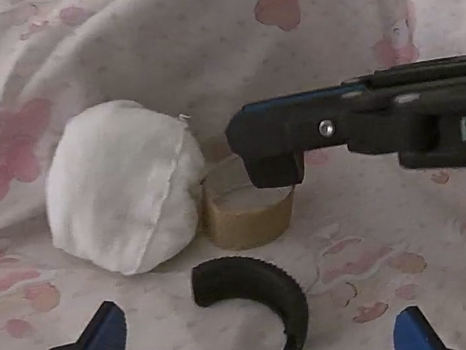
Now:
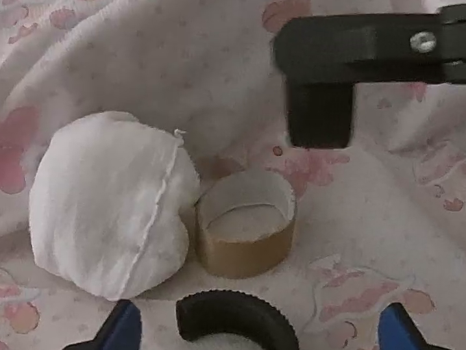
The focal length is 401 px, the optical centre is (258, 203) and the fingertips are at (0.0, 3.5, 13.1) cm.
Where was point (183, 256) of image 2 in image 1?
[193, 230]
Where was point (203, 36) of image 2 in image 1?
[201, 28]
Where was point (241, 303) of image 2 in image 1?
[251, 269]
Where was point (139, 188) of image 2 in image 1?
[151, 169]
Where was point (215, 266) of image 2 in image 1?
[222, 239]
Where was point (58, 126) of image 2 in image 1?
[70, 116]
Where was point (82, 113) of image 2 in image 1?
[91, 103]
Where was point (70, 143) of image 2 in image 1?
[84, 131]
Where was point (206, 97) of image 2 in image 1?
[206, 84]
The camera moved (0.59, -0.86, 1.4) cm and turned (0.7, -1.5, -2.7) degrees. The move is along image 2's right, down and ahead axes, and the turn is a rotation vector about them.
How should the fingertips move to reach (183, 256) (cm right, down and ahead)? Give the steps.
Match in image 1: (193, 230)
Lens distortion: small
Corrected for the turn = (193, 230) rotated by (-0.7, 1.5, 2.7) degrees = (202, 232)
Parallax in y = 232 - 256 = -24 px
Pixels from centre = 232 - 203 = 29 px
Depth = (focal length * move down - pixels from centre * move ahead) / parallax = (401 * (-0.86) - 29 * 1.4) / (-24) = (-344.86 - 40.6) / (-24) = -385.46 / (-24) = 16.1 cm
Right of the camera = (x - centre x) * depth / focal length = (183 - 258) * 16.1 / 401 = -3.0 cm
Down from the camera = (y - centre y) * depth / focal length = (256 - 203) * 16.1 / 401 = 2.1 cm
Offset = (right, down, depth) - fingertips = (-3.0, 2.1, 16.1) - (0.0, 3.5, 13.1) = (-3.0, -1.4, 3.0) cm
Would closing now pinch that exact spot? no
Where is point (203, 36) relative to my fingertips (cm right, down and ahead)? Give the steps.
Match in image 1: (201, 28)
Lens distortion: large, but it has little effect on this depth
Corrected for the turn = (201, 28) rotated by (-0.7, 1.5, 2.7) degrees = (220, 32)
Parallax in x = 220 - 203 = 17 px
Pixels from centre = 220 - 258 = -38 px
Depth = (focal length * move right - pixels from centre * move ahead) / parallax = (401 * 0.59 - (-38) * 1.4) / 17 = (236.59 - (-53.2)) / 17 = 289.79 / 17 = 17.0 cm
Right of the camera ~ -2.5 cm
Down from the camera ~ -7.6 cm
Offset = (right, down, depth) - fingertips = (-2.5, -7.6, 17.0) - (0.0, 3.5, 13.1) = (-2.5, -11.1, 3.9) cm
Would closing now pinch that exact spot? no
